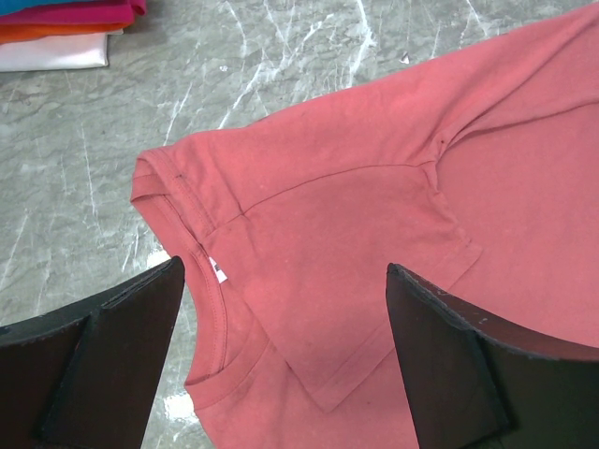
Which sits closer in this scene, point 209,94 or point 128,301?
point 128,301

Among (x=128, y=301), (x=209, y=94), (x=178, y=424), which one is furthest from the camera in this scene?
(x=209, y=94)

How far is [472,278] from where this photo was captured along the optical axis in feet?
1.055

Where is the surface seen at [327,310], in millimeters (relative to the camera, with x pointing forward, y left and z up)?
(313, -25, -71)

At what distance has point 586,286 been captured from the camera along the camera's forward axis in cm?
32.2

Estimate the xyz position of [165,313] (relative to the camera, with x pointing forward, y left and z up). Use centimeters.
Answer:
(13.0, 4.7, -3.1)

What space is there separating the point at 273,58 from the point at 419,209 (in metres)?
0.201

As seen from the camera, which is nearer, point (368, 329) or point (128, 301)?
point (128, 301)

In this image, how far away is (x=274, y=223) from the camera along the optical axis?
1.066 feet

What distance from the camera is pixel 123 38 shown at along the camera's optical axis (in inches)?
13.98

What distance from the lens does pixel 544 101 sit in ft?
1.142

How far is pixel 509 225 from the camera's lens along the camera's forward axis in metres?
0.329

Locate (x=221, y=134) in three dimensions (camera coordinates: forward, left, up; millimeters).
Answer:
(340, 71, 86)

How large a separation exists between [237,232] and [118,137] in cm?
14.5

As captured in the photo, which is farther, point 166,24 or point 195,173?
point 166,24

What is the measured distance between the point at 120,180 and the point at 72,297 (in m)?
0.111

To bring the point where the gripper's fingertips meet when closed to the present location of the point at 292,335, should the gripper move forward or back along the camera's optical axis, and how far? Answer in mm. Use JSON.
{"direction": "forward", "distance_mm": 160}

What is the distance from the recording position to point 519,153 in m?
0.340

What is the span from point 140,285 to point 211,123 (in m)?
0.260

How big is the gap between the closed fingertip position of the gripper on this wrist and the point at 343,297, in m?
0.177

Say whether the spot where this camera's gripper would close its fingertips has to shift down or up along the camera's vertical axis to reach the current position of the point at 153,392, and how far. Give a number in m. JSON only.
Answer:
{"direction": "down", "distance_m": 0.038}

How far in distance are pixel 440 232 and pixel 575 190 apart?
0.446ft

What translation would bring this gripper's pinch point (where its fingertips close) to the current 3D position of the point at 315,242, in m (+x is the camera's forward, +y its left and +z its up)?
(0.173, -0.021, 0.004)

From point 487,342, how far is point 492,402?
0.011 meters

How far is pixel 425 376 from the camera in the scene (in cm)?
10.3

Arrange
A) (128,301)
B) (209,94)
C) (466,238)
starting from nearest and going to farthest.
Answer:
(128,301), (466,238), (209,94)

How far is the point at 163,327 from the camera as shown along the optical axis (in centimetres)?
12.9
